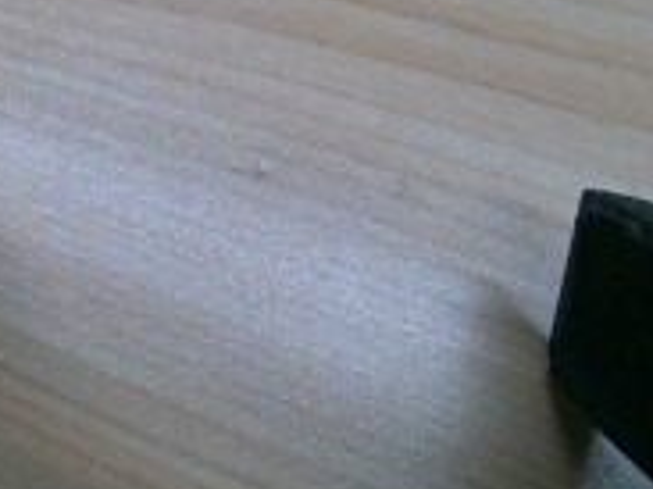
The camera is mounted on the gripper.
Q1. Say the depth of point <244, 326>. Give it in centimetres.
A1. 10.3cm

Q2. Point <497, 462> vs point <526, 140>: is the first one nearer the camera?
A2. Yep

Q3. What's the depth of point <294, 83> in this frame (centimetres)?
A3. 12.0cm

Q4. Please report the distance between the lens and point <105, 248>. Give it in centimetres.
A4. 10.3cm

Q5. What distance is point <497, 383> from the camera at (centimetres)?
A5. 10.7cm

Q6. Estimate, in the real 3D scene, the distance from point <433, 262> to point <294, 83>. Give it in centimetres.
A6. 3.4cm

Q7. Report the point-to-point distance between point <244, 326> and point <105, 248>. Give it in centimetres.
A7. 2.2cm

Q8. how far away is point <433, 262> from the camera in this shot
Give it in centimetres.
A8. 11.2cm

